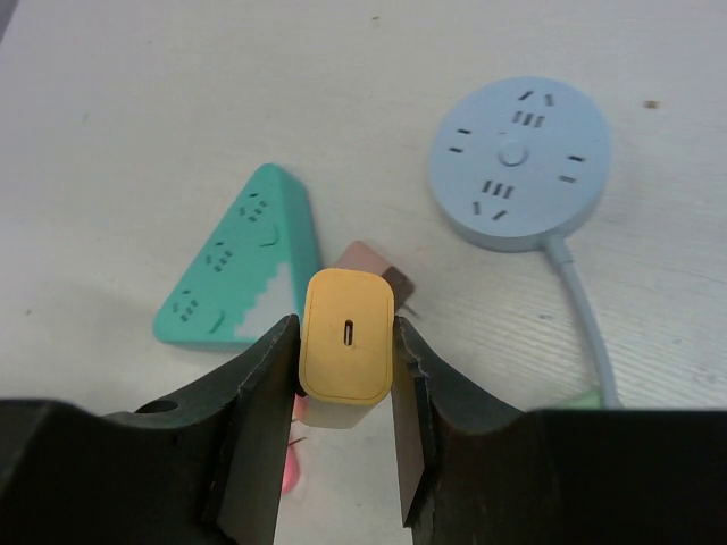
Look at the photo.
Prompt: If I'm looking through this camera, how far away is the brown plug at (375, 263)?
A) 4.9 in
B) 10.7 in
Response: B

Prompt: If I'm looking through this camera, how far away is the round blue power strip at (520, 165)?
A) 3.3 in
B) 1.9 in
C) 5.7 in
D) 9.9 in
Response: D

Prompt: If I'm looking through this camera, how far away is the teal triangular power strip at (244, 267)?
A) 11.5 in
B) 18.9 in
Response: A

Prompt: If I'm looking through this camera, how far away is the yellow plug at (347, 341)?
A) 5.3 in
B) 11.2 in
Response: A

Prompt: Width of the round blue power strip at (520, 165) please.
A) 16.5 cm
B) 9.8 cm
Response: B

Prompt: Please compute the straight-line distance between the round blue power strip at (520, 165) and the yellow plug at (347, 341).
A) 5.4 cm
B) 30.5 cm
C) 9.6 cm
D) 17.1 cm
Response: D

